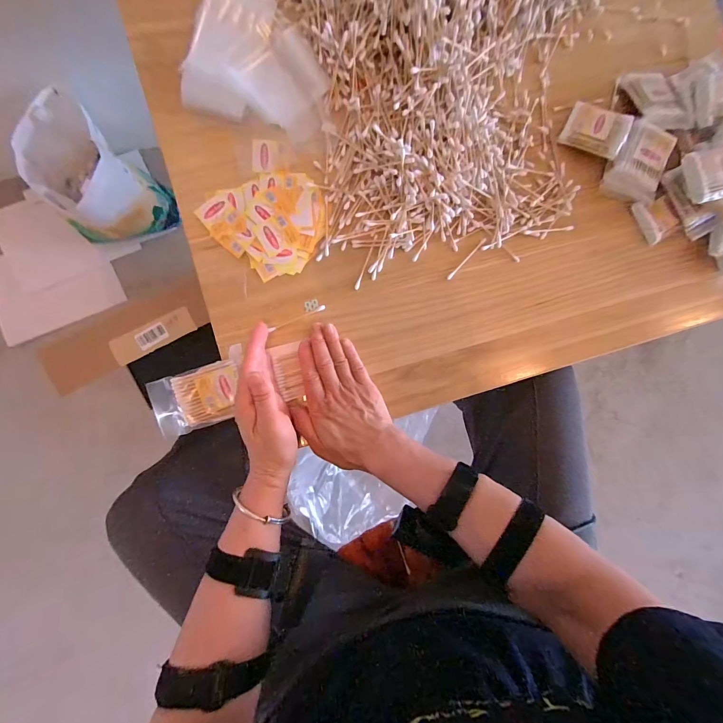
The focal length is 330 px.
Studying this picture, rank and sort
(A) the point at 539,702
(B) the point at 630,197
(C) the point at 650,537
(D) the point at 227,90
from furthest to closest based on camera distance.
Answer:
(C) the point at 650,537
(B) the point at 630,197
(D) the point at 227,90
(A) the point at 539,702

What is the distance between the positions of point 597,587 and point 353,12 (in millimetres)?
623

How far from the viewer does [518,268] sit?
0.440 metres

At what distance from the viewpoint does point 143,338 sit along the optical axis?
2.016 ft

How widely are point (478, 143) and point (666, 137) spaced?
252 millimetres

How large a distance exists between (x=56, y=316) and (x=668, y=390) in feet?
6.990

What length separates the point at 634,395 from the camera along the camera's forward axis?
41.13 inches

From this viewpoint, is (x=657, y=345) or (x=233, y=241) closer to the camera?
(x=233, y=241)

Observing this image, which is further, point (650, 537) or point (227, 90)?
point (650, 537)

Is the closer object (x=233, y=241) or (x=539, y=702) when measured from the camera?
(x=539, y=702)

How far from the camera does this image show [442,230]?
416 millimetres

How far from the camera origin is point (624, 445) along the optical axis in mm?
1018

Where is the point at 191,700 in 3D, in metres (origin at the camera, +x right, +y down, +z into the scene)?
(-0.132, 0.263, 0.255)

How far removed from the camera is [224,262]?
0.395 metres

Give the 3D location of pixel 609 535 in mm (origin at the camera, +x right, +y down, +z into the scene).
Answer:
(762, 535, 1011)

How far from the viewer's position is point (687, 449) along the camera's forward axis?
1.004 meters

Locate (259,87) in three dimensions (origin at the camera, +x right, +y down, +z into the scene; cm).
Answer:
(-12.0, -32.1, 38.6)

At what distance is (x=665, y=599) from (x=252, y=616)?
125.0cm

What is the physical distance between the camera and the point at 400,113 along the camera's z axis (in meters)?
0.393

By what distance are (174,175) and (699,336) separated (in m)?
1.403

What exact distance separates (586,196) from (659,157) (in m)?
0.090

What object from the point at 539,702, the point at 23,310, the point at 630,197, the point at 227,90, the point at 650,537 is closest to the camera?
the point at 539,702

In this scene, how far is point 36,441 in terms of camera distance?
1268mm
